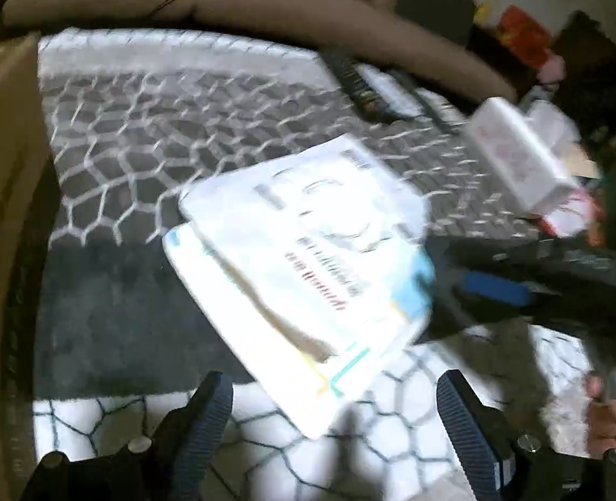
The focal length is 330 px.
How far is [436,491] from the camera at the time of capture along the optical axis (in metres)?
0.151

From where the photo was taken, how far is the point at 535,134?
0.356 metres

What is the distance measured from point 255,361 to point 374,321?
0.254 ft

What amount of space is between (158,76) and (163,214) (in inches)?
7.64

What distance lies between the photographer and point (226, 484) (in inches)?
4.92

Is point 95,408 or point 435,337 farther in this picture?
point 435,337

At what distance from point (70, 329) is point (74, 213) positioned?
79mm

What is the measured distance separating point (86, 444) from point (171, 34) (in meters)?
0.464

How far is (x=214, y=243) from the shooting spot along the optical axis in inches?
7.57

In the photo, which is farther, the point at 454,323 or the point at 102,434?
the point at 454,323

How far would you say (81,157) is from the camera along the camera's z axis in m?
0.204

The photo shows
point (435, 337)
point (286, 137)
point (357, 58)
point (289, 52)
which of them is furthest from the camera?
point (357, 58)

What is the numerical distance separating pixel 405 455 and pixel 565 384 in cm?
21.9

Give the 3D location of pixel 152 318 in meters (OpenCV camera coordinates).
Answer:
(-0.083, 0.034, 0.161)

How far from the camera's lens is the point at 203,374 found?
0.506ft

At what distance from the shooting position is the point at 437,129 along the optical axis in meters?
0.434

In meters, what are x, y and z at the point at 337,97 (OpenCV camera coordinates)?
(0.033, -0.186, 0.377)

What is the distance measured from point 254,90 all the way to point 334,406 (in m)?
0.309

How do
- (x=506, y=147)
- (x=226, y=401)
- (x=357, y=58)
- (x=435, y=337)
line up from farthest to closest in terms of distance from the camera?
1. (x=357, y=58)
2. (x=506, y=147)
3. (x=435, y=337)
4. (x=226, y=401)

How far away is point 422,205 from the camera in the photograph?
0.906 feet

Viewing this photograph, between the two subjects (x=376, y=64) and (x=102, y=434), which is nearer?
(x=102, y=434)

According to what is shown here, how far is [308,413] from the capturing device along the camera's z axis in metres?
0.160

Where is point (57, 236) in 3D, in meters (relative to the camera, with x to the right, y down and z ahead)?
(-0.154, -0.013, 0.164)
